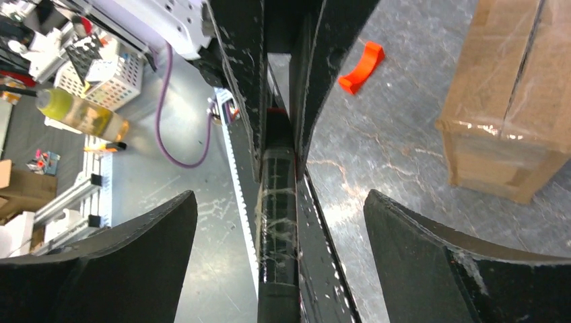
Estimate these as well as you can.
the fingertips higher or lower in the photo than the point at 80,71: lower
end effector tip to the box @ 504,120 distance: 6.4in
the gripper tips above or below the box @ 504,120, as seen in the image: below
